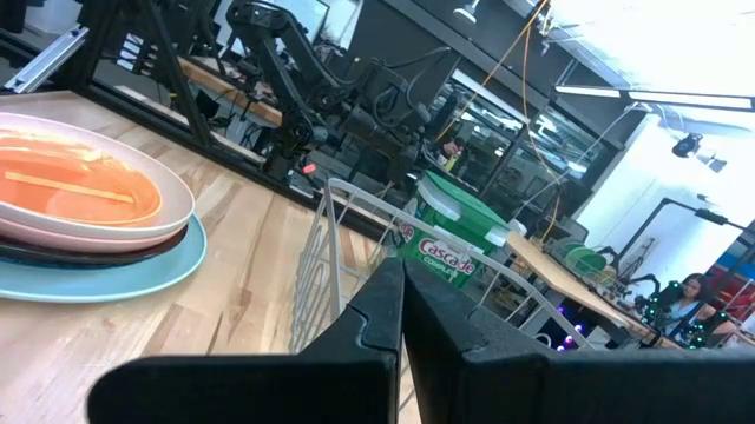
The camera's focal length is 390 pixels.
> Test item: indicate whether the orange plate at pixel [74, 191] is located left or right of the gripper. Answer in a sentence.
To reach the orange plate at pixel [74, 191], the hand has to go left.
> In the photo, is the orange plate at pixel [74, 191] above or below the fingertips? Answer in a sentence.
In the photo, the orange plate at pixel [74, 191] is above the fingertips.
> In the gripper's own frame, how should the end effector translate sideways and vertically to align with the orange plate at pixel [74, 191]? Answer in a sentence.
It's 30.1 centimetres to the left and 5.7 centimetres down in the gripper's frame.
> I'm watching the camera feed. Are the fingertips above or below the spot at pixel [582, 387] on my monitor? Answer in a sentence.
In the photo, the fingertips are above the spot at pixel [582, 387].
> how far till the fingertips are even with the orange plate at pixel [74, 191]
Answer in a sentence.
The fingertips would come level with the orange plate at pixel [74, 191] after a forward move of 25.3 centimetres.
